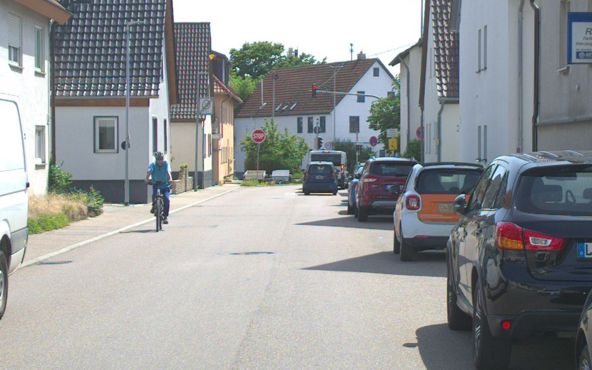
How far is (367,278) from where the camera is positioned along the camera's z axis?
19.0 metres

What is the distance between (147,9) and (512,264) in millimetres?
46749

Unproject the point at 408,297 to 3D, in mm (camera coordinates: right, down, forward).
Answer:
(1279, 1268, 16648)

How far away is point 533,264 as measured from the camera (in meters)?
10.0

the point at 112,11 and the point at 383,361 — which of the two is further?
the point at 112,11

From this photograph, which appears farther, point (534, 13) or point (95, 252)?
point (534, 13)

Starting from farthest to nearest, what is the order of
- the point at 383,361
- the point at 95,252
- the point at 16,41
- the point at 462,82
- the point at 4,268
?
1. the point at 462,82
2. the point at 16,41
3. the point at 95,252
4. the point at 4,268
5. the point at 383,361

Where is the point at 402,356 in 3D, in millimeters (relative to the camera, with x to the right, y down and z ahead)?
(841, 1338, 11493)

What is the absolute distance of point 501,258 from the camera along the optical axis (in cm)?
1001

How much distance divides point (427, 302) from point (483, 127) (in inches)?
1123

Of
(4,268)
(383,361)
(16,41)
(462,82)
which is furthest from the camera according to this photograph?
(462,82)

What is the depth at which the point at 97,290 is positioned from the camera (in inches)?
697

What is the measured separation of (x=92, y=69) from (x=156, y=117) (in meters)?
3.09

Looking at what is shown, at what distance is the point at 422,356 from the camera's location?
11421 millimetres

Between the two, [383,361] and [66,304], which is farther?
[66,304]

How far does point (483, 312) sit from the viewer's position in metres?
11.4

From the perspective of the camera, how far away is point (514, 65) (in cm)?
3724

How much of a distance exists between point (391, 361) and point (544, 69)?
25614 mm

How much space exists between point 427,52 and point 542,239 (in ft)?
199

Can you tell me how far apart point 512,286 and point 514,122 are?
27.7 meters

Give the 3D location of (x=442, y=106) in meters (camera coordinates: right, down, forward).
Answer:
(5.83, -3.10, 57.88)

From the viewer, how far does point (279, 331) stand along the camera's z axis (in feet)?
43.0

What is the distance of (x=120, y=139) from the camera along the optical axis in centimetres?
5385
